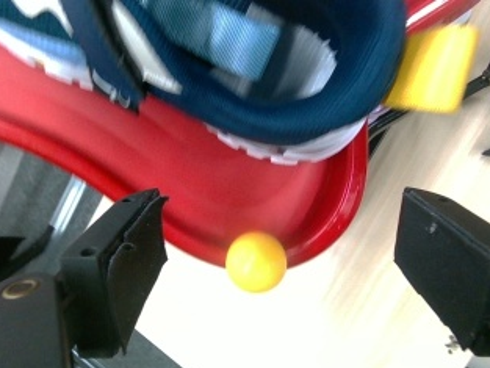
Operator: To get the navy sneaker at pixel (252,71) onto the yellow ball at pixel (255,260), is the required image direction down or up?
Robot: down
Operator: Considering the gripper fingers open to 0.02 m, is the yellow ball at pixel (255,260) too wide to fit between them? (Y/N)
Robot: Y
